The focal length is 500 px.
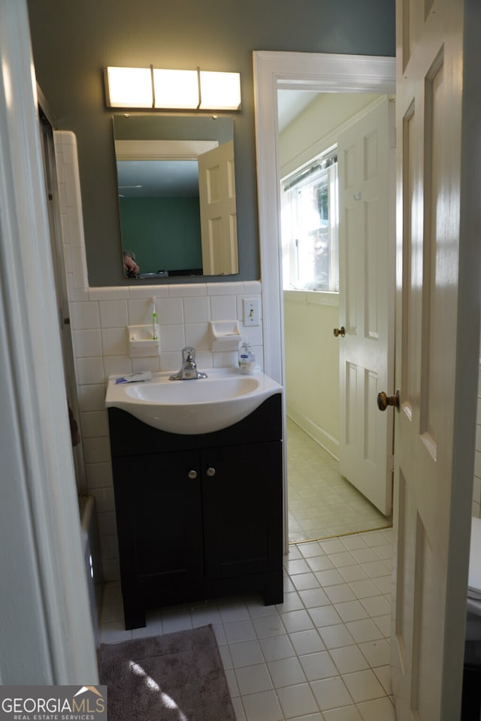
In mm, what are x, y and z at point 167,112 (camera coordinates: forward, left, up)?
(2078, 306, 1037)

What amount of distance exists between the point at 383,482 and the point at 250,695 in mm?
1351

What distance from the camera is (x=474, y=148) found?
749 millimetres

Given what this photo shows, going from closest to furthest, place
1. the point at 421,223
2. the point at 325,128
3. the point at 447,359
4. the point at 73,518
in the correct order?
the point at 73,518
the point at 447,359
the point at 421,223
the point at 325,128

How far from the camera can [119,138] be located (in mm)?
2027

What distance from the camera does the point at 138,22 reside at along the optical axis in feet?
6.46

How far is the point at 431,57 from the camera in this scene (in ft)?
3.10

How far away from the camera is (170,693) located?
5.27 ft

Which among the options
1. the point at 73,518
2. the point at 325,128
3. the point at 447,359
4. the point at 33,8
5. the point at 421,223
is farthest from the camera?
the point at 325,128

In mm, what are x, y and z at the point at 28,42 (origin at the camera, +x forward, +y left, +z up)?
(507, 215, 324)

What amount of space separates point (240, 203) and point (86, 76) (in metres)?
0.78

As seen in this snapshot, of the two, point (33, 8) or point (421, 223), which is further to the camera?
point (33, 8)

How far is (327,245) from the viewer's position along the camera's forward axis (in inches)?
148

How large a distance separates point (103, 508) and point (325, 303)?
2143 millimetres

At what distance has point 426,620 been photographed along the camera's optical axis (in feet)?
3.53

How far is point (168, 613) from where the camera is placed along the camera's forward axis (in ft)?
6.64

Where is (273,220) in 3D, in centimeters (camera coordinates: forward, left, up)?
(220, -15, 62)

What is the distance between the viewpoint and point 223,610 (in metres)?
2.03

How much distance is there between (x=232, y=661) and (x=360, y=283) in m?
1.93

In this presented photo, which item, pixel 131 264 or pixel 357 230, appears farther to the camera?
pixel 357 230

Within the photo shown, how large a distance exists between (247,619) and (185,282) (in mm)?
1407

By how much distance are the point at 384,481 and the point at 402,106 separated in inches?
76.2

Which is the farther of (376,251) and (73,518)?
(376,251)
